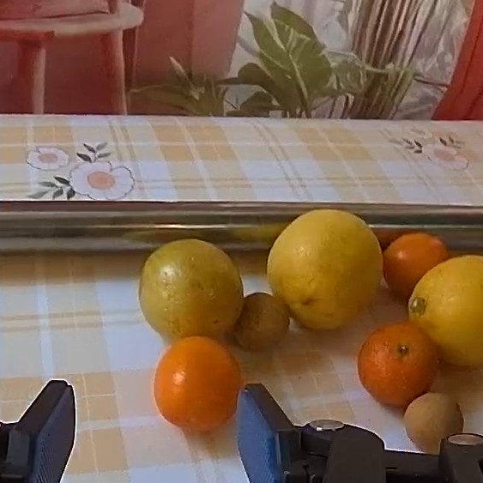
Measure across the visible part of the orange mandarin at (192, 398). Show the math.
Actual size: about 3.8 cm
Endpoints: (182, 430), (211, 339)
Size in the image = sqrt((211 - 182)^2 + (430 - 339)^2) = 96 px
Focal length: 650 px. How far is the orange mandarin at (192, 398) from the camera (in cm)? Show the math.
Distance from the camera = focal length * actual size / size in the image = 650 * 3.8 / 96 = 25.7 cm
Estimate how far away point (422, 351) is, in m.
0.266
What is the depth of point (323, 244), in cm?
28.3
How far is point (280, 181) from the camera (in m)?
0.405
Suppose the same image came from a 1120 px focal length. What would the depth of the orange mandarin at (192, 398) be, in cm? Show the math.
Distance from the camera = focal length * actual size / size in the image = 1120 * 3.8 / 96 = 44.3 cm
